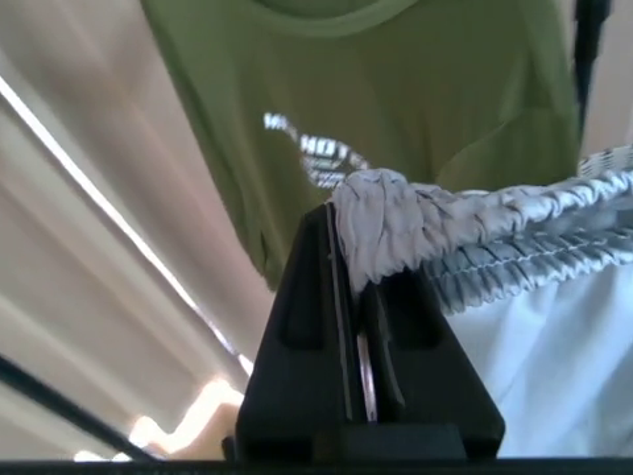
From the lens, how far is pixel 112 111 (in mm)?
556

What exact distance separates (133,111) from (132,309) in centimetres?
36.4

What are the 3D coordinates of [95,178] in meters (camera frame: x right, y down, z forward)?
(-0.312, -0.083, 0.596)

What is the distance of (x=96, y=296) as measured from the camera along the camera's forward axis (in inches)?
28.36

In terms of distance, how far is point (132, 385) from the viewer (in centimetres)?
89.1

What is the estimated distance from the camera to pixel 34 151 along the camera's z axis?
0.539m

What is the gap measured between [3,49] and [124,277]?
366 millimetres

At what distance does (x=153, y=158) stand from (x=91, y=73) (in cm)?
13.6

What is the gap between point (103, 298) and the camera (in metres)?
0.728

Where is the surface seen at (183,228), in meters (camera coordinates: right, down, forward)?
(-0.218, -0.015, 0.700)

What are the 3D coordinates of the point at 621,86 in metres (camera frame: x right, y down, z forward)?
(0.623, -0.308, 0.871)

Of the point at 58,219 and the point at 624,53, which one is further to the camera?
the point at 624,53

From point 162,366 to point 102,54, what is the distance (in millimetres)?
627

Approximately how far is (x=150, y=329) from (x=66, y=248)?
0.768ft

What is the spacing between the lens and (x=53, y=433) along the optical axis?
88.2cm

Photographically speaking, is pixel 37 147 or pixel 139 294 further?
pixel 139 294

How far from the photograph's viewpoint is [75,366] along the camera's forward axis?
0.790 meters

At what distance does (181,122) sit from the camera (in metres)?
0.597

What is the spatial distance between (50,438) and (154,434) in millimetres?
218

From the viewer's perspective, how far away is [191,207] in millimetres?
682
